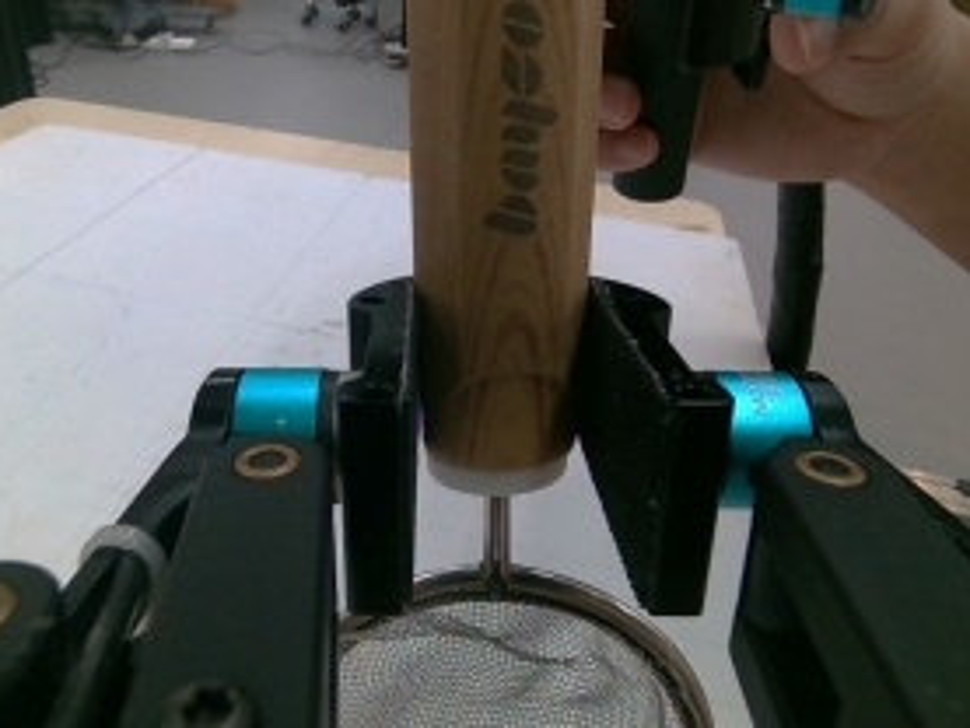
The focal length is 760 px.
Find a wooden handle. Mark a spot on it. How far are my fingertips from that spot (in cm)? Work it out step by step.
Where the fingertips would meet: pixel (492, 358), depth ≈ 11.4 cm
Wooden handle: pixel (495, 383), depth ≈ 8.7 cm
Forward = object depth - fingertip depth = 8.7 - 11.4 = -2.7 cm
Right of the fingertips ≈ -0.2 cm
Down from the fingertips ≈ 0.1 cm
Distance = sqrt(forward^2 + right^2 + down^2) = sqrt((-2.7)^2 + (-0.2)^2 + 0.1^2) = 2.7 cm
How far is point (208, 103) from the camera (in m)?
2.672
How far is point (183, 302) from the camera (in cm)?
37.6
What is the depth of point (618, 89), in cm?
22.5
